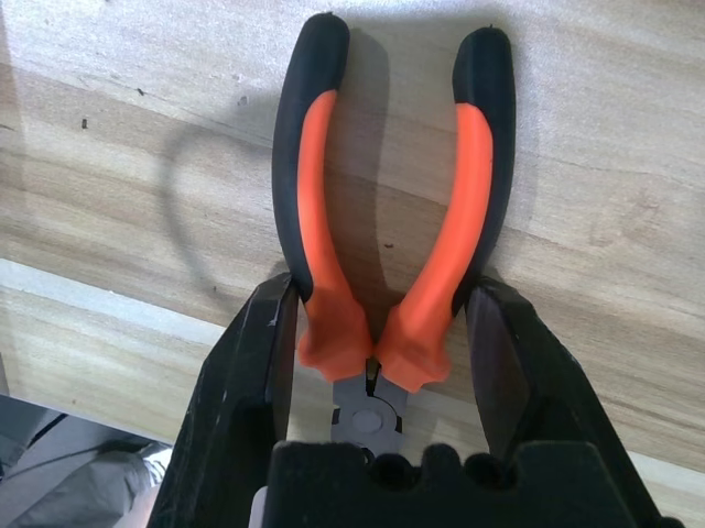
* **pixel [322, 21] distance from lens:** 91 millimeters
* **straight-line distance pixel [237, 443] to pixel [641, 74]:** 116 millimeters
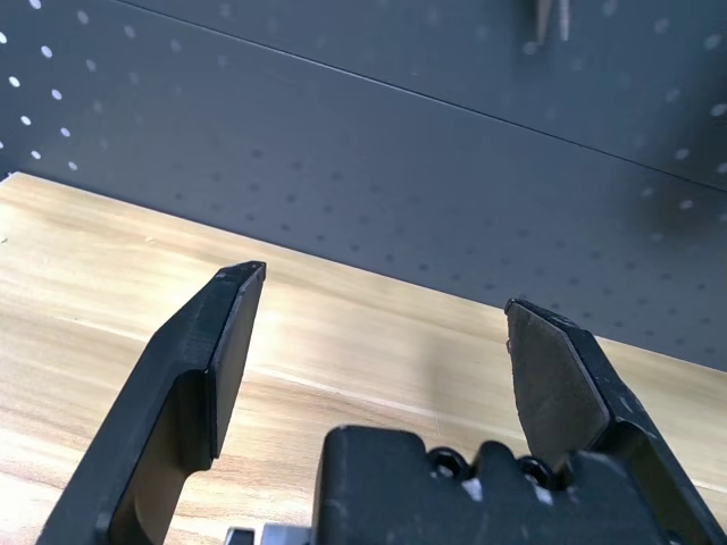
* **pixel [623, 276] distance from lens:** 289 millimeters
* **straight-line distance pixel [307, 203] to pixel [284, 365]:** 105 millimeters
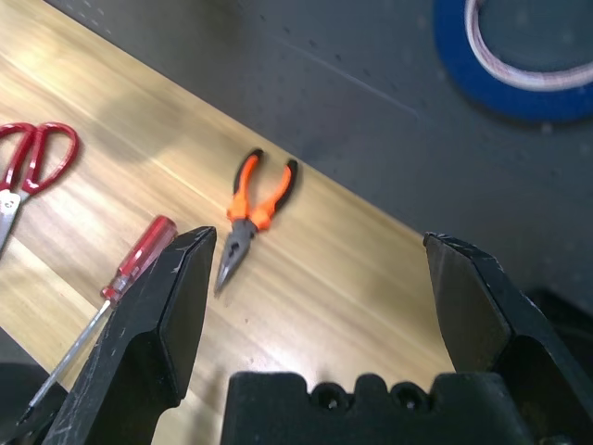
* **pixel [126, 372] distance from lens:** 73 millimeters
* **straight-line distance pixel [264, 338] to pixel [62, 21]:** 508 millimeters
